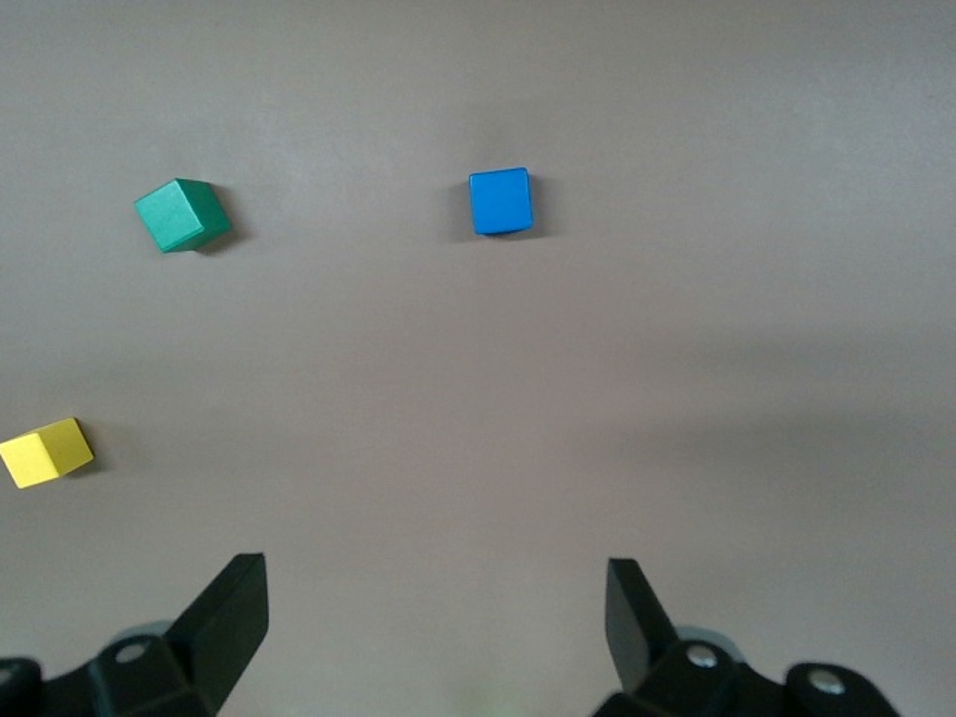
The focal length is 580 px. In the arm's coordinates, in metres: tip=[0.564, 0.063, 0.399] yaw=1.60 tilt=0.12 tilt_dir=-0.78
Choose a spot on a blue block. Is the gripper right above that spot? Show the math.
Blue block: pixel (502, 190)
Spot straight below the gripper: (503, 340)
Error right in the picture ≈ 0.002 m
Error up in the picture ≈ 0.134 m
Picture right, in the arm's axes = (cos(yaw), sin(yaw)) = (cos(1.60), sin(1.60)) = (-0.029, 1.000)
Picture up, in the arm's axes = (-sin(yaw), cos(yaw)) = (-1.000, -0.029)
Move = error right · picture right + error up · picture up = 0.002 · (-0.029, 1.000) + 0.134 · (-1.000, -0.029) = (-0.134, -0.002) m
Target = tip + move = (0.564, 0.063) + (-0.134, -0.002) = (0.430, 0.061) m
Length of the move = √((-0.134)² + (-0.002)²) = 0.134 m
Lined up (within 0.02 m)? 0.134 ≥ 0.02, so no
